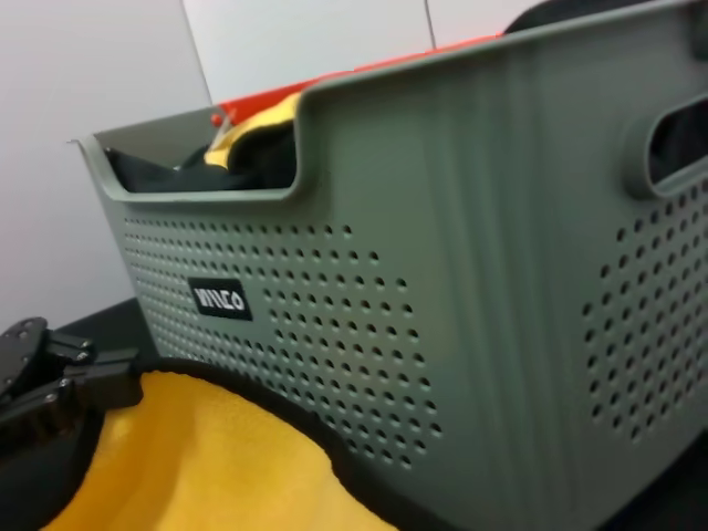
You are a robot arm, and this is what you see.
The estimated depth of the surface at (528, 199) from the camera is 8.9 inches.
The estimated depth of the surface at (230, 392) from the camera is 14.3 inches.
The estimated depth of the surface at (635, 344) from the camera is 10.9 inches.
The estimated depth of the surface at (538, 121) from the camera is 8.6 inches.
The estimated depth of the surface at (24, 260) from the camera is 27.5 inches.
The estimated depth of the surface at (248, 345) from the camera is 14.5 inches.
